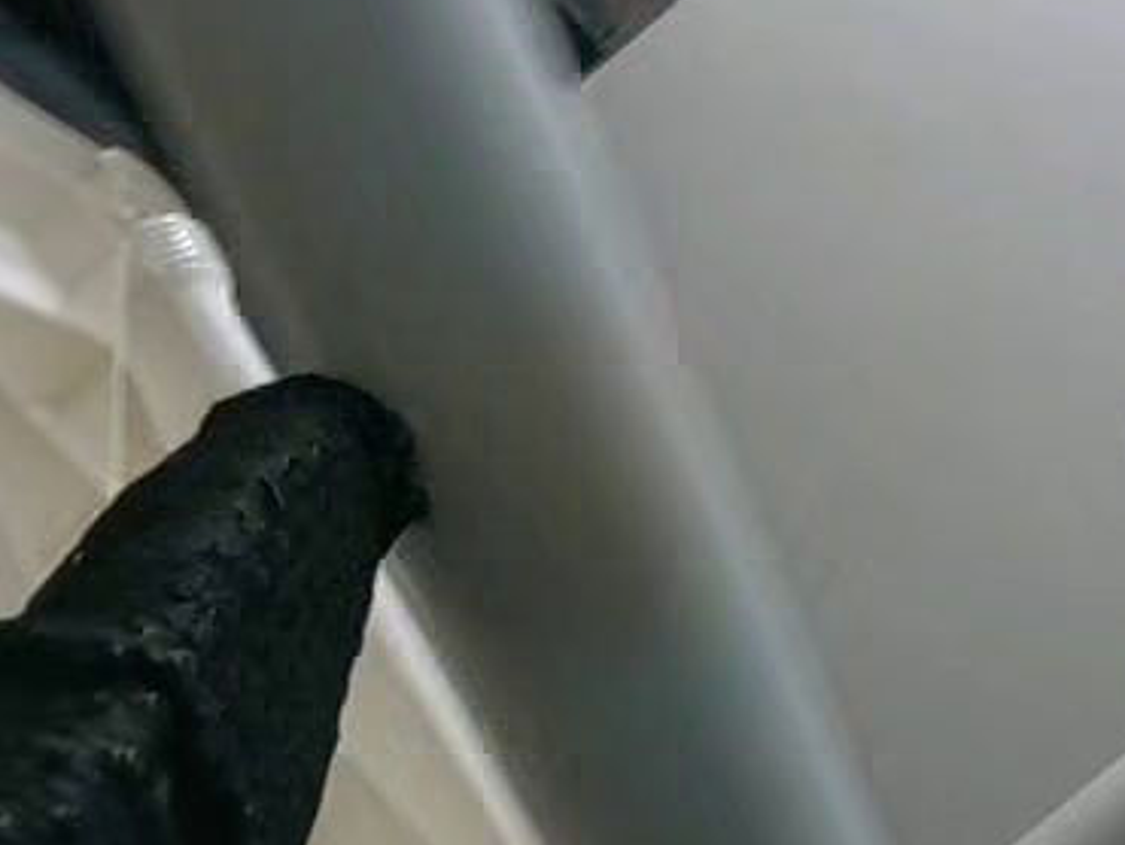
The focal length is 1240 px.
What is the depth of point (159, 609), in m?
0.063
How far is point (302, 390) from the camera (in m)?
0.091
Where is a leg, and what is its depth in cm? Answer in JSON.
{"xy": [405, 253], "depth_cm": 9.0}
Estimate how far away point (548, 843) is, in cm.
11.0
